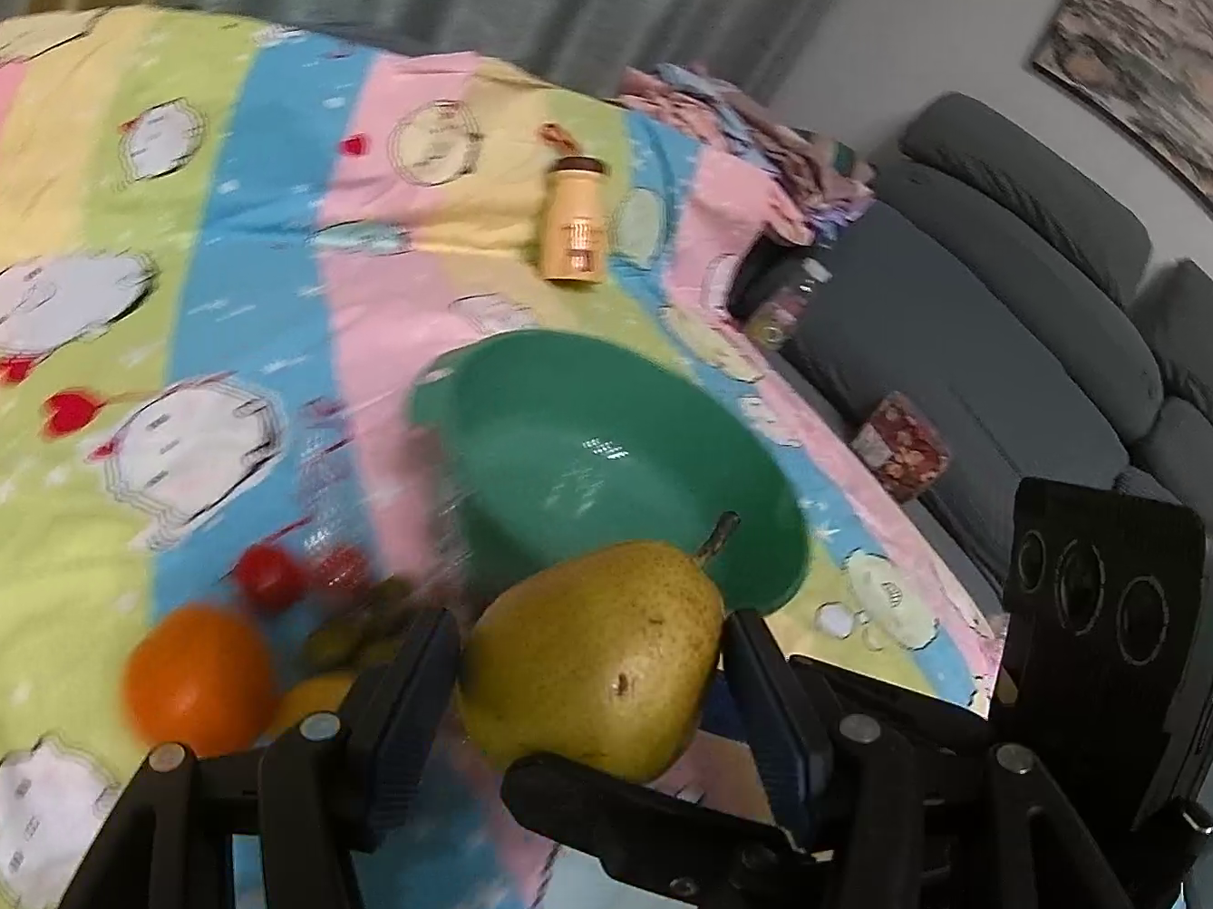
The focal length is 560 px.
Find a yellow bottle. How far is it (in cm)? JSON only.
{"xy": [574, 235], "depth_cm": 54.2}
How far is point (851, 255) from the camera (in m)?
0.790
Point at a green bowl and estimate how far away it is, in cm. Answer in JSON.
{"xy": [574, 444], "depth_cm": 36.5}
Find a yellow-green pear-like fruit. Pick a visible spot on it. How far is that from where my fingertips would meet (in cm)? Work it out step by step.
Where the fingertips would meet: pixel (597, 622), depth: about 13.1 cm
Yellow-green pear-like fruit: pixel (594, 661), depth: about 9.8 cm
Ahead = object depth - fingertip depth = 9.8 - 13.1 = -3.3 cm
Right of the fingertips: about -0.1 cm
Down from the fingertips: about -0.1 cm
Straight-line distance = sqrt(ahead^2 + right^2 + down^2) = sqrt((-3.3)^2 + (-0.1)^2 + (-0.1)^2) = 3.3 cm
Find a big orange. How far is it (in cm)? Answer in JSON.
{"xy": [200, 672], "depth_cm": 13.6}
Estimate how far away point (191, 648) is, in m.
0.138
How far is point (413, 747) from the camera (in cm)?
8.2
